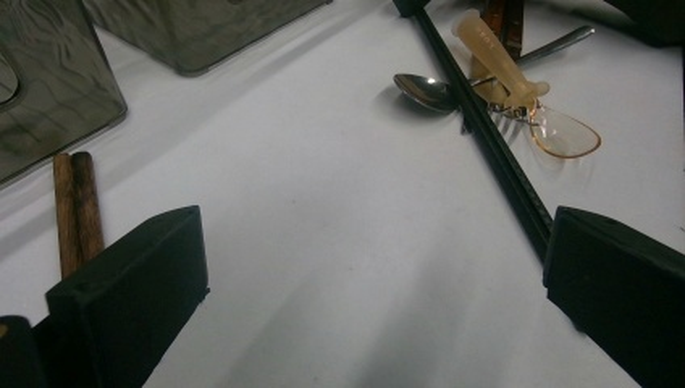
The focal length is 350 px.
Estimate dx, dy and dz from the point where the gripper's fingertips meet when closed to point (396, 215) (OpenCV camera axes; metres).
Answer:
(0.015, 0.002, 0.048)

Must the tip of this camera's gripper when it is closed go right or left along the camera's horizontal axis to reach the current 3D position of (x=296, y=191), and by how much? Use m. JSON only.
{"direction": "left", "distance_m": 0.031}

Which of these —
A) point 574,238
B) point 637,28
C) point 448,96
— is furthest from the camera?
point 637,28

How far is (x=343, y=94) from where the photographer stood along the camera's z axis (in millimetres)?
210

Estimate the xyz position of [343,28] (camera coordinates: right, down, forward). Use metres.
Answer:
(0.001, -0.121, 0.256)

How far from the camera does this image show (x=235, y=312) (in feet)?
0.416

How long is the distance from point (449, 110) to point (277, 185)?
0.114 metres

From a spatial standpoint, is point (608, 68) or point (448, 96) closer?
point (448, 96)

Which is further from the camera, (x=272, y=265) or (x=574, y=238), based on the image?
(x=272, y=265)

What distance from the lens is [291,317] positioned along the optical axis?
12.8cm

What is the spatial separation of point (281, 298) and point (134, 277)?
74 mm

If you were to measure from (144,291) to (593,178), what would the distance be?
21.9 cm

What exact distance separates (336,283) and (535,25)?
0.294m

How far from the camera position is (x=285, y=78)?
0.212 metres

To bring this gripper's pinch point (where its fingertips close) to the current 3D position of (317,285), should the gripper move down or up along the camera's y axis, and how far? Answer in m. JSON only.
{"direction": "down", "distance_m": 0.028}

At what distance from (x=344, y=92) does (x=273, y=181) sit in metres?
0.079

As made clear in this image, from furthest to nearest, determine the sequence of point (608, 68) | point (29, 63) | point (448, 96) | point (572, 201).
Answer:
point (608, 68), point (448, 96), point (572, 201), point (29, 63)

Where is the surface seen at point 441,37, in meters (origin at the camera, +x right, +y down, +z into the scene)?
(0.076, -0.119, 0.266)

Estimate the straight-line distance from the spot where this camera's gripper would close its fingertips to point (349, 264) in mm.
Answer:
38

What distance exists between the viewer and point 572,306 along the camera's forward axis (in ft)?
0.243

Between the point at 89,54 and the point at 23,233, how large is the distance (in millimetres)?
76

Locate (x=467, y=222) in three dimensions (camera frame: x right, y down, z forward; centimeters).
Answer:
(5.9, 1.3, 16.4)

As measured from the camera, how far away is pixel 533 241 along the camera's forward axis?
0.529 ft

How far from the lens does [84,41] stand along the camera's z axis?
14.0 cm

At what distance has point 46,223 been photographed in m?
0.138

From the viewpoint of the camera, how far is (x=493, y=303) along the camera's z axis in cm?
14.2
